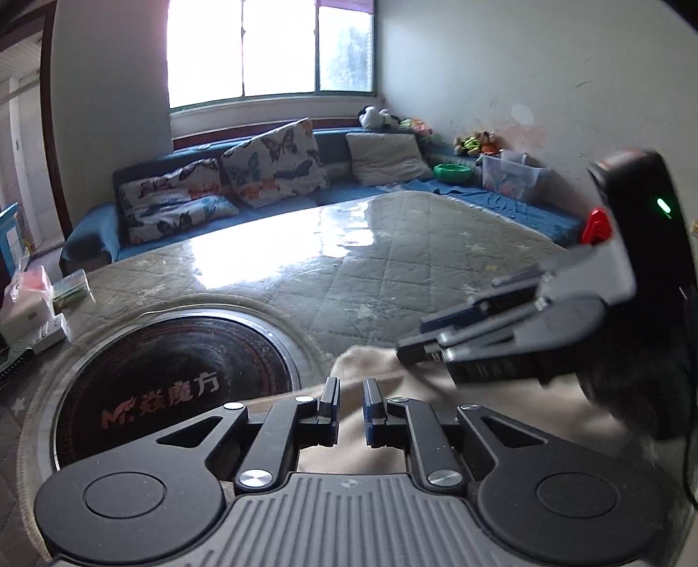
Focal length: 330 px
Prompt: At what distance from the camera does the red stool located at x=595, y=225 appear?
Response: The camera sees the red stool located at x=595, y=225 at a depth of 1.31 m.

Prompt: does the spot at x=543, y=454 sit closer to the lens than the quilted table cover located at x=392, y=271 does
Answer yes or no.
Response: yes

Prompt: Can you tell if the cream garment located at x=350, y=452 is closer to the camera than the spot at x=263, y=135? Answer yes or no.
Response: yes

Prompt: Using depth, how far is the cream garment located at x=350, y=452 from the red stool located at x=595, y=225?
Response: distance from the cream garment located at x=350, y=452 to the red stool located at x=595, y=225 is roughly 1.80 m

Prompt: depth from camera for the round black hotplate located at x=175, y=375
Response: The camera sees the round black hotplate located at x=175, y=375 at a depth of 0.24 m.

